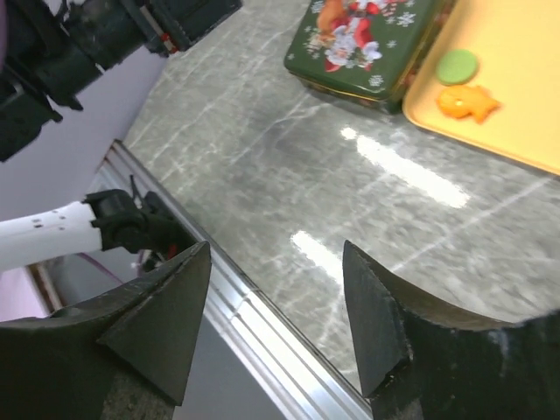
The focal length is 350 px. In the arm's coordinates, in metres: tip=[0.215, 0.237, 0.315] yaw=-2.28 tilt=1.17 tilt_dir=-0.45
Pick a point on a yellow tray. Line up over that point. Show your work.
Yellow tray: at (510, 34)
Going straight down, the gripper lands at: (417, 273)
Offset right in the picture ~ 0.125 m
Offset up in the picture ~ 0.268 m
Picture right, in the arm's axes = (cos(yaw), sin(yaw)) = (cos(-2.28), sin(-2.28)) = (-0.651, -0.759)
Picture up, in the arm's axes = (-sin(yaw), cos(yaw)) = (0.759, -0.651)
Move = offset right * picture right + offset up * picture up = 0.125 * (-0.651, -0.759) + 0.268 * (0.759, -0.651) = (0.122, -0.269) m
Goal = tip + move = (0.215, 0.237) + (0.122, -0.269) = (0.337, -0.032) m
Length of the move = sqrt(0.122**2 + (-0.269)**2) = 0.295 m
Lined up before the move (within 0.02 m)? 0.295 >= 0.02, so no
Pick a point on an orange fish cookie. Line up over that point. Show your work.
Orange fish cookie: at (459, 101)
Going straight down, the gripper lands at: (417, 273)
Offset right in the picture ~ 0.066 m
Offset up in the picture ~ 0.195 m
Picture right, in the arm's axes = (cos(yaw), sin(yaw)) = (cos(-2.28), sin(-2.28)) = (-0.651, -0.759)
Picture up, in the arm's axes = (-sin(yaw), cos(yaw)) = (0.759, -0.651)
Move = offset right * picture right + offset up * picture up = 0.066 * (-0.651, -0.759) + 0.195 * (0.759, -0.651) = (0.105, -0.177) m
Goal = tip + move = (0.215, 0.237) + (0.105, -0.177) = (0.320, 0.060) m
Length of the move = sqrt(0.105**2 + (-0.177)**2) = 0.206 m
Lined up before the move (within 0.02 m)? 0.206 >= 0.02, so no
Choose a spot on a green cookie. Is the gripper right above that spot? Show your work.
Green cookie: at (458, 66)
Going straight down, the gripper lands at: (417, 273)
Offset right in the picture ~ 0.069 m
Offset up in the picture ~ 0.244 m
Picture right, in the arm's axes = (cos(yaw), sin(yaw)) = (cos(-2.28), sin(-2.28)) = (-0.651, -0.759)
Picture up, in the arm's axes = (-sin(yaw), cos(yaw)) = (0.759, -0.651)
Move = offset right * picture right + offset up * picture up = 0.069 * (-0.651, -0.759) + 0.244 * (0.759, -0.651) = (0.140, -0.211) m
Goal = tip + move = (0.215, 0.237) + (0.140, -0.211) = (0.355, 0.026) m
Length of the move = sqrt(0.140**2 + (-0.211)**2) = 0.253 m
Lined up (within 0.02 m)? 0.253 >= 0.02, so no
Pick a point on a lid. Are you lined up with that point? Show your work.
Lid: at (356, 47)
Going straight down, the gripper lands at: (417, 273)
Offset right in the picture ~ -0.037 m
Offset up in the picture ~ 0.272 m
Picture right, in the arm's axes = (cos(yaw), sin(yaw)) = (cos(-2.28), sin(-2.28)) = (-0.651, -0.759)
Picture up, in the arm's axes = (-sin(yaw), cos(yaw)) = (0.759, -0.651)
Move = offset right * picture right + offset up * picture up = -0.037 * (-0.651, -0.759) + 0.272 * (0.759, -0.651) = (0.231, -0.149) m
Goal = tip + move = (0.215, 0.237) + (0.231, -0.149) = (0.446, 0.088) m
Length of the move = sqrt(0.231**2 + (-0.149)**2) = 0.275 m
Lined up (within 0.02 m)? 0.275 >= 0.02, so no
